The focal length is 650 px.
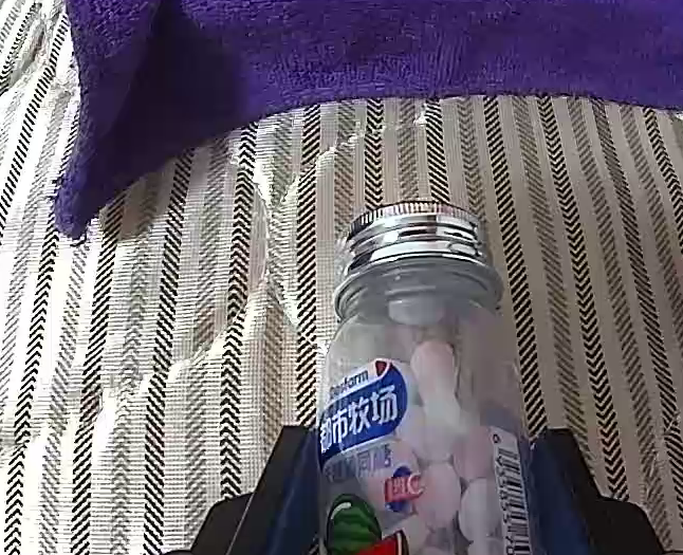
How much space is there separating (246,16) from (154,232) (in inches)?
2.12

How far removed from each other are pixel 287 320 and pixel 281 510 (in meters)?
0.053

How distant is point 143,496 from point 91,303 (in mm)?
45

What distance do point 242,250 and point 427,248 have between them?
50 mm

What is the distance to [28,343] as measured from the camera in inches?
5.41

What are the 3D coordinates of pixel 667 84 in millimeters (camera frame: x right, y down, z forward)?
(88, -54, 156)

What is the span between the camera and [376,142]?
0.160m

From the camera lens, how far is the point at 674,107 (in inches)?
6.52

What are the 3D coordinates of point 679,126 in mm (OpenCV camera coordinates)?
(97, -45, 166)

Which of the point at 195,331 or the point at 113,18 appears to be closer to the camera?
the point at 113,18

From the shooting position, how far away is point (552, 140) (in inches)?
6.41

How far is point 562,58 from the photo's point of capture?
0.150m

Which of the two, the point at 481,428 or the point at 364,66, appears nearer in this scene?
the point at 481,428

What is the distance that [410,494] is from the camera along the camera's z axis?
92mm

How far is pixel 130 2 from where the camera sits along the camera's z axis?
0.120m

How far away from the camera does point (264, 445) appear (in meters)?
0.128

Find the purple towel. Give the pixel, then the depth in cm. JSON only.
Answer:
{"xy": [542, 13], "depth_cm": 13.9}

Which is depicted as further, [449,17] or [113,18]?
[449,17]
